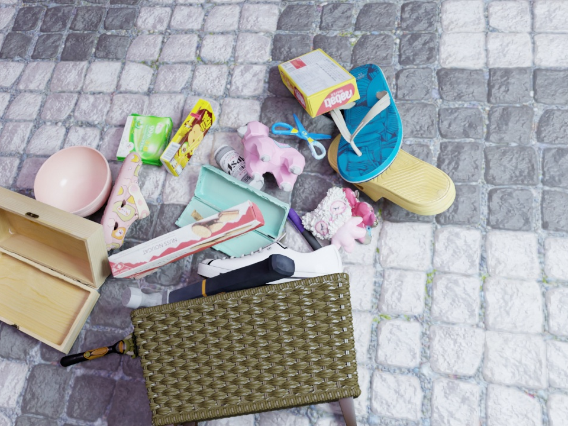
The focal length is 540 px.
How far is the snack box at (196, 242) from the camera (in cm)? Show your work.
Edge pixels: (111, 272), (261, 212)
Real size parallel to the image plane ≈ 28.0 cm
Size in pixels = √((261 - 111)² + (272 - 212)²) = 162 px
Depth = focal length × real size / size in pixels = 540 × 28.0 / 162 = 93.3 cm
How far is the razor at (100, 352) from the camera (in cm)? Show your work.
Edge pixels: (60, 359), (134, 349)
Real size parallel to the image plane ≈ 13.2 cm
Size in pixels = √((134 - 60)² + (359 - 349)²) = 75 px
Depth = focal length × real size / size in pixels = 540 × 13.2 / 75 = 95.0 cm
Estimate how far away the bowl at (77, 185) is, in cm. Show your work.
Edge pixels: (34, 181), (111, 181)
Real size parallel to the image plane ≈ 15.2 cm
Size in pixels = 111 - 34 = 77 px
Depth = focal length × real size / size in pixels = 540 × 15.2 / 77 = 106.6 cm
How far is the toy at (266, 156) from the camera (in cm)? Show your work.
Edge pixels: (237, 130), (296, 177)
Real size parallel to the image plane ≈ 14.0 cm
Size in pixels = √((296 - 237)² + (177 - 130)²) = 75 px
Depth = focal length × real size / size in pixels = 540 × 14.0 / 75 = 100.8 cm
